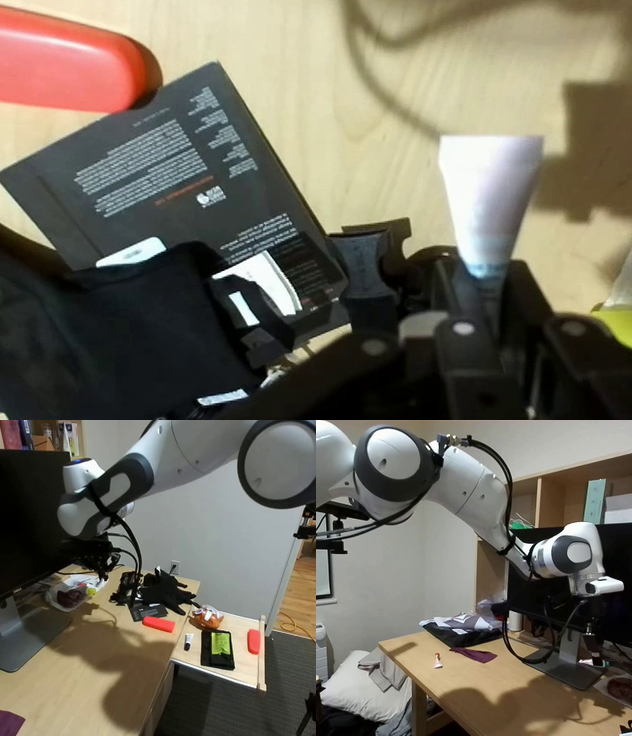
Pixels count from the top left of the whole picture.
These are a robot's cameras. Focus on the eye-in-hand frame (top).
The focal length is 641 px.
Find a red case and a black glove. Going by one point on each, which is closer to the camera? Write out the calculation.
Red case: pixel (8, 52), depth ≈ 27.3 cm
Black glove: pixel (131, 356), depth ≈ 33.7 cm
Compare the depths: 27.3 < 33.7
Answer: red case
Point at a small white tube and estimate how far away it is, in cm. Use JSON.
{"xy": [489, 191], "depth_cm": 15.8}
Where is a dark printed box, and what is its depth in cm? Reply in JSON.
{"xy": [183, 191], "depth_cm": 31.9}
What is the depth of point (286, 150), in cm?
31.3
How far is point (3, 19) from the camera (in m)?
0.271
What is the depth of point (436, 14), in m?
0.275
